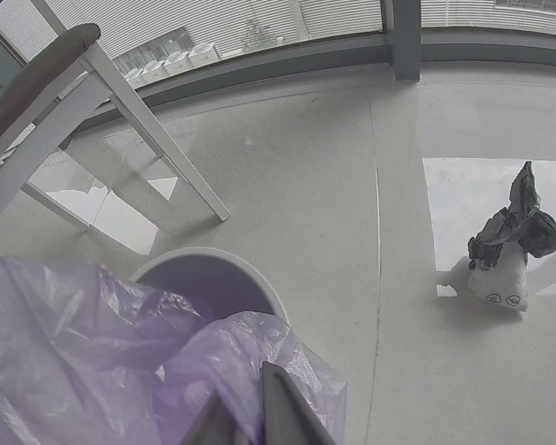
What distance separates pixel (x=89, y=64) from the camera?
approx. 26.8 centimetres

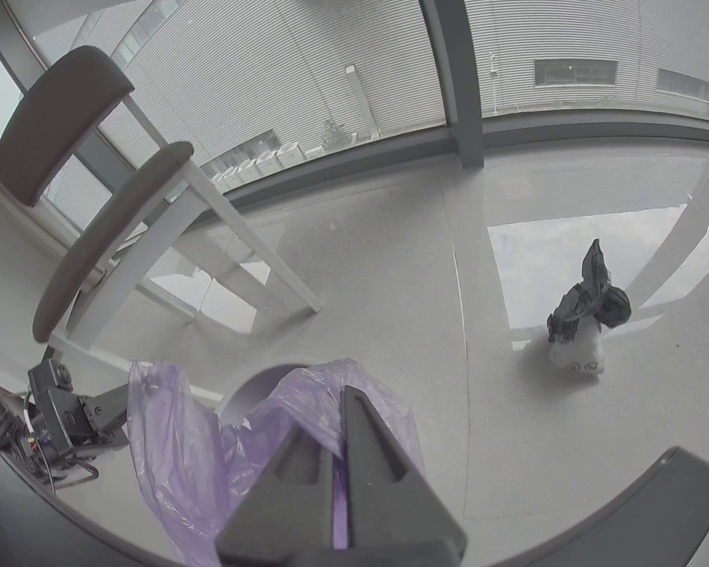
What distance separates pixel (x=517, y=288) from the camera?
approx. 44.0 centimetres

